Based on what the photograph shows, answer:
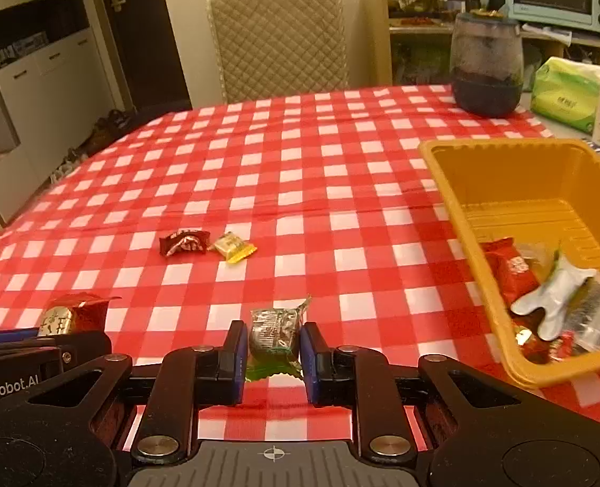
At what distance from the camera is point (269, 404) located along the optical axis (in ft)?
0.841

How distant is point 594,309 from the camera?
0.803 feet

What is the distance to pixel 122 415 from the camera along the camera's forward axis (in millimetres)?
75

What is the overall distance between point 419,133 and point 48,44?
9.121 feet

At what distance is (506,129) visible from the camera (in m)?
0.523

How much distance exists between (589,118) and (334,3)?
2.870 ft

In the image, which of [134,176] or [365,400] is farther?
[134,176]

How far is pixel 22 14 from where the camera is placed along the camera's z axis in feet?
5.975

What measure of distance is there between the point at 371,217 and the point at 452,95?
1.308 feet

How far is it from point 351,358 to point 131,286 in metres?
0.320

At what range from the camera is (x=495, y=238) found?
35.4cm

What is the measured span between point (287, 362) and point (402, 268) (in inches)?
9.29

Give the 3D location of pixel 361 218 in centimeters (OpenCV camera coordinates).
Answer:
(6.3, -2.5, 40.0)

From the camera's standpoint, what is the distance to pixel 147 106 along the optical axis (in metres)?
3.088

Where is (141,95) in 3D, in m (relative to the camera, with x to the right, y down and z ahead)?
(-1.349, -1.273, 3.038)

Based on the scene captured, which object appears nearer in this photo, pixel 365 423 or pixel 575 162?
pixel 365 423

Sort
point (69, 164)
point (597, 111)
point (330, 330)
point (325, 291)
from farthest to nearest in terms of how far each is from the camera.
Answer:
point (69, 164) → point (597, 111) → point (325, 291) → point (330, 330)

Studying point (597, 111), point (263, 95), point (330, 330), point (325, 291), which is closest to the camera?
point (330, 330)

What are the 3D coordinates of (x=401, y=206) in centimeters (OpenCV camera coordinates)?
(10.7, -3.8, 40.8)

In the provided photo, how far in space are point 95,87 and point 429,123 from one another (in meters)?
2.928

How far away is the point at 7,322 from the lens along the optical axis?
33.7cm

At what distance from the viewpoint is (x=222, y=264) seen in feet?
1.227

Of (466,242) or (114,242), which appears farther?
(114,242)
